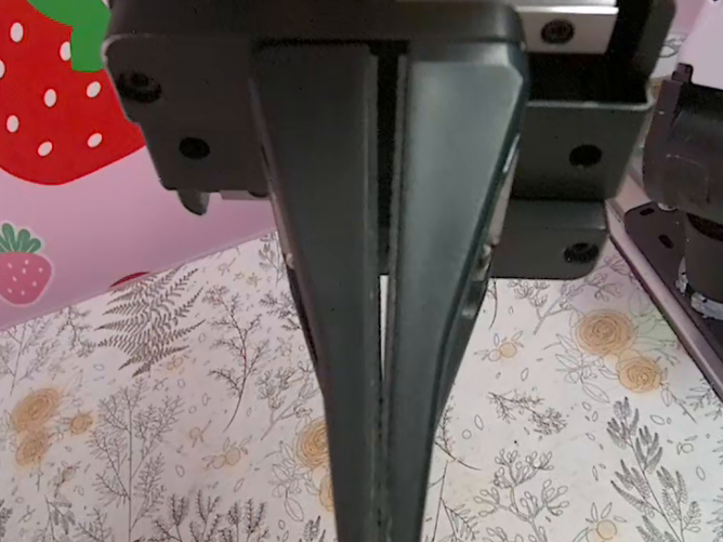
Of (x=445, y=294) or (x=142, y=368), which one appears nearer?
(x=445, y=294)

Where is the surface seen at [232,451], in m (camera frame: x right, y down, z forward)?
(-0.090, 0.118, 0.513)

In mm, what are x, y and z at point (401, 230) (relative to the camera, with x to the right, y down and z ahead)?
(6, -6, 111)

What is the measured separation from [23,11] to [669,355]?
55.2 centimetres

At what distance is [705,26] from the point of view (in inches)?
14.91

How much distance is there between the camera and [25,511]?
0.533 metres

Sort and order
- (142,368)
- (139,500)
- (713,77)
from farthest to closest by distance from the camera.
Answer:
1. (142,368)
2. (139,500)
3. (713,77)

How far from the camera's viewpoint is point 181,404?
561mm

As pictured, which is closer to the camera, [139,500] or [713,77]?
[713,77]

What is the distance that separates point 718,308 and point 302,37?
0.415 metres

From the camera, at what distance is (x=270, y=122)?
116 mm

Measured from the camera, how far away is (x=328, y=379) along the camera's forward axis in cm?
10.8

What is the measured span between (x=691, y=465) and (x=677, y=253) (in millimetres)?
150

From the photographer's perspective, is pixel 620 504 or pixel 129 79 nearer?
pixel 129 79

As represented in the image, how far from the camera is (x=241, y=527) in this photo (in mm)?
467

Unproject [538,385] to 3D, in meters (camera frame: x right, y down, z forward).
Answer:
(0.116, 0.071, 0.472)

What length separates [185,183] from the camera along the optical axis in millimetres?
163

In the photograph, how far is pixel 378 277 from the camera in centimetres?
11.2

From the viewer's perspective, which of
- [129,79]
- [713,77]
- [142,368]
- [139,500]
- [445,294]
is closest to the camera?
[445,294]

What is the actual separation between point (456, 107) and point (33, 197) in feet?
2.194

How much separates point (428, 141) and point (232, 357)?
48.8 centimetres

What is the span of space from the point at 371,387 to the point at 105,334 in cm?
59.0

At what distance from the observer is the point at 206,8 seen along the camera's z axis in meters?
0.124
